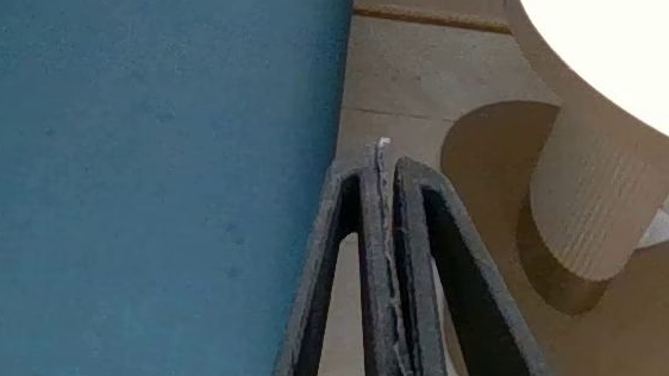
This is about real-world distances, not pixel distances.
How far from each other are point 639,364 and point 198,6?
796 mm

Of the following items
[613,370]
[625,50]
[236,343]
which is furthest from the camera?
[613,370]

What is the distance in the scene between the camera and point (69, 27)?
0.867m

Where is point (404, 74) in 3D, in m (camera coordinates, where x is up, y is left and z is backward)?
(0.232, -0.139, -1.602)

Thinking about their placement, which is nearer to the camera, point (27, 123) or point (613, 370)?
point (27, 123)

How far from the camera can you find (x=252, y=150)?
2.485ft

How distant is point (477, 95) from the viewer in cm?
157.3

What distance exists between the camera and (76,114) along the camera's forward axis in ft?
2.525

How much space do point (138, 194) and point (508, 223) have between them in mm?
734

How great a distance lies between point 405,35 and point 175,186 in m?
1.073

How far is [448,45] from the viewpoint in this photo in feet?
5.507

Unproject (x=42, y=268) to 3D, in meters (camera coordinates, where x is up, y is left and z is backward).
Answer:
(-0.068, 0.246, -0.643)

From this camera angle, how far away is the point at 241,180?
0.729m

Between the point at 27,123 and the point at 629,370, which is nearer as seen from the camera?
the point at 27,123

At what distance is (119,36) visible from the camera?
86.4cm

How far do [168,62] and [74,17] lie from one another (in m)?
0.139

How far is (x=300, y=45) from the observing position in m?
0.879
